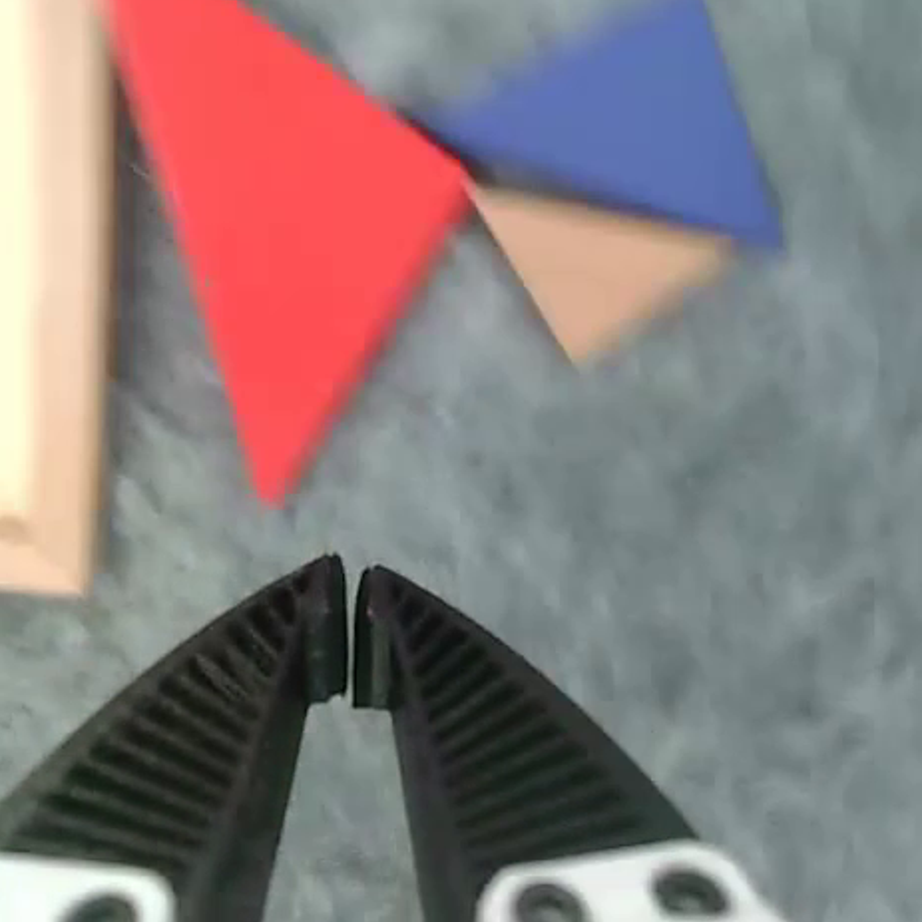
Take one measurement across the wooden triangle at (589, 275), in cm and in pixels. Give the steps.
True size ≈ 2.8 cm
Opposite edges: (571, 356), (604, 210)
Size in the image = √((604 - 571)² + (356 - 210)²) = 150 px
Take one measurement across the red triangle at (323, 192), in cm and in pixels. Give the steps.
True size ≈ 4.9 cm
Opposite edges: (179, 238), (443, 154)
Size in the image = √((443 - 179)² + (238 - 154)²) = 277 px
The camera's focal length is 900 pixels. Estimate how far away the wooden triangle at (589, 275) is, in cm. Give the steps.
Depth = focal length · true size / size in the image = 900 · 2.8 / 150 = 16.8 cm
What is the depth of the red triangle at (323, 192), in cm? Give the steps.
Depth = focal length · true size / size in the image = 900 · 4.9 / 277 = 15.9 cm
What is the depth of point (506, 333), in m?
0.18
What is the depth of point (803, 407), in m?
0.19
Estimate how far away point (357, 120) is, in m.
0.16
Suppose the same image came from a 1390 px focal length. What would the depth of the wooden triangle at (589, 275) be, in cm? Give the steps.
Depth = focal length · true size / size in the image = 1390 · 2.8 / 150 = 25.9 cm
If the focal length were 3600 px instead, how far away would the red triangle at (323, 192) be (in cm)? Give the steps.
Depth = focal length · true size / size in the image = 3600 · 4.9 / 277 = 63.7 cm
